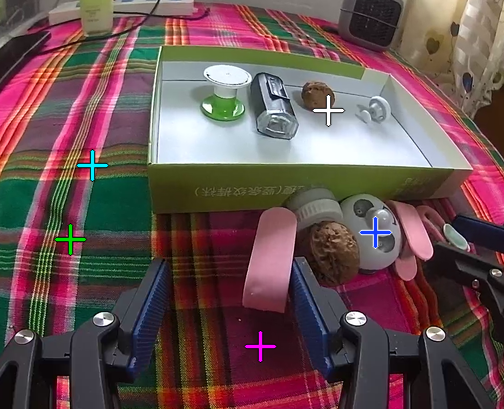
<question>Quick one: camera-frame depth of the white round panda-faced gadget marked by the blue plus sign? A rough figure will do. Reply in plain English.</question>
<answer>Looking through the camera, the white round panda-faced gadget marked by the blue plus sign is about 14 cm away.</answer>
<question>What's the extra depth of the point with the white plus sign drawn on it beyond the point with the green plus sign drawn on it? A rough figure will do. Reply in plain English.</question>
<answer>The camera's distance to the point with the white plus sign drawn on it is greater than its distance to the point with the green plus sign drawn on it by 11 cm.</answer>
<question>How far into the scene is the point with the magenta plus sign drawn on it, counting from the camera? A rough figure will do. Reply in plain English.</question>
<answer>Measured from the camera, the point with the magenta plus sign drawn on it is 11 cm away.</answer>
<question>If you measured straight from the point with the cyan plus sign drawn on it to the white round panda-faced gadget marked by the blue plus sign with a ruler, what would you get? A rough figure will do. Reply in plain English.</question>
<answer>The 3D distance between the point with the cyan plus sign drawn on it and the white round panda-faced gadget marked by the blue plus sign comes to 17 cm.</answer>
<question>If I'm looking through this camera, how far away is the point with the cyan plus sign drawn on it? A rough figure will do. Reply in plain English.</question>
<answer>The point with the cyan plus sign drawn on it has a depth from the camera of 15 cm.</answer>
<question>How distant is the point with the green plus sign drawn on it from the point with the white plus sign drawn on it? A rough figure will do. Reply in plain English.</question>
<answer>The point with the white plus sign drawn on it and the point with the green plus sign drawn on it are 22 cm apart.</answer>
